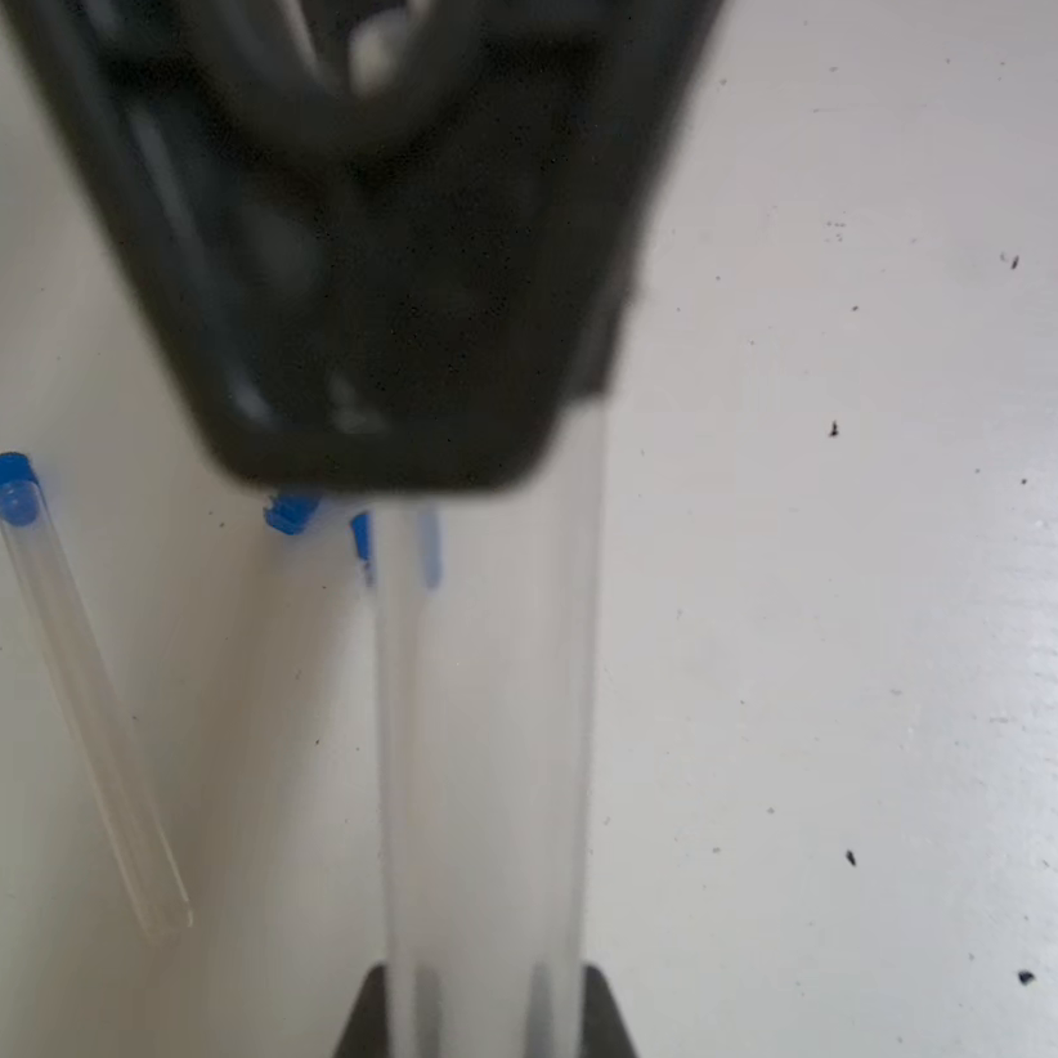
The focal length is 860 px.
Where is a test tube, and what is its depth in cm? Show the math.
Position in the image: (72, 657)
Opposite edges: (1, 453), (174, 934)
Apparent span = sqrt((174 - 1)**2 + (934 - 453)**2) = 511 px
Physical span ~ 15.9 cm
Distance = focal length * physical span / apparent span = 860 * 15.9 / 511 = 26.8 cm
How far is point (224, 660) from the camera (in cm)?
26.0
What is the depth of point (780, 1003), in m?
0.199
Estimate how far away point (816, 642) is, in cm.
22.0
